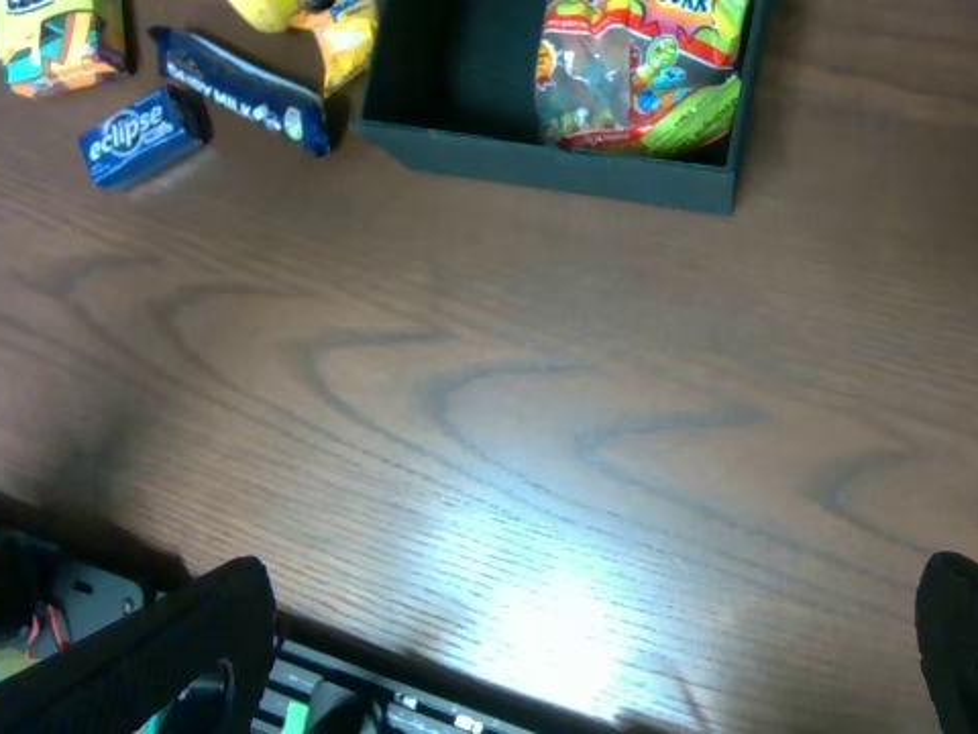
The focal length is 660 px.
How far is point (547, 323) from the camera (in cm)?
40.2
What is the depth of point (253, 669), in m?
0.090
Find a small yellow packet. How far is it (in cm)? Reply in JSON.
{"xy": [343, 60], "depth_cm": 39.7}
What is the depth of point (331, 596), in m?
0.421
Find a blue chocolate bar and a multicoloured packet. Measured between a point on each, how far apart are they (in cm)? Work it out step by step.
Blue chocolate bar: at (149, 133), depth ≈ 43.2 cm
Multicoloured packet: at (58, 33), depth ≈ 43.6 cm
Offset across the image ≈ 9.3 cm
Depth offset = 43.6 - 43.2 = 0.4 cm
Straight-line distance = √(offset across the image² + depth offset²) = √(9.3² + 0.4²) = 9.3 cm
